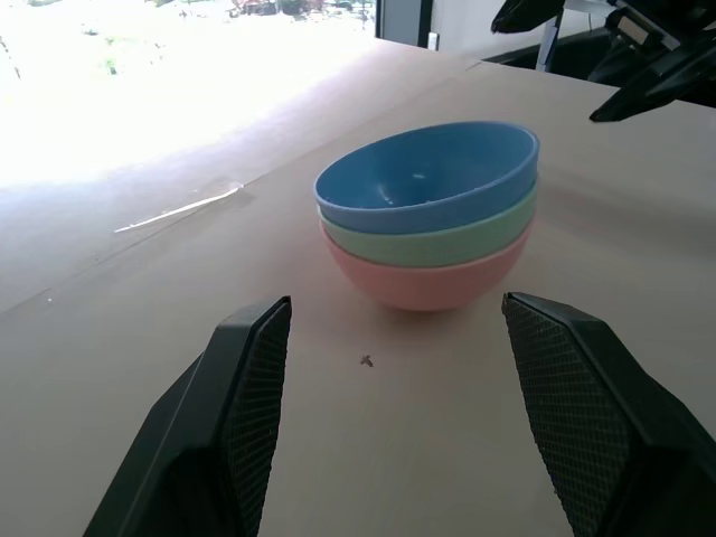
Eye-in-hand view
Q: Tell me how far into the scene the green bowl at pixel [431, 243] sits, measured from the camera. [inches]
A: 8.5 inches
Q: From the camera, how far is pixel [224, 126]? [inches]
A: 20.0 inches
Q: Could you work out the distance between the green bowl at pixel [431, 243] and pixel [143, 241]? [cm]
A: 23.6 centimeters
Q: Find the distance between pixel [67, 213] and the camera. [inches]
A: 14.7 inches
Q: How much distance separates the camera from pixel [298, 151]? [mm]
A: 460 millimeters
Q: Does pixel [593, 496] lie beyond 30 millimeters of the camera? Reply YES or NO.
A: YES
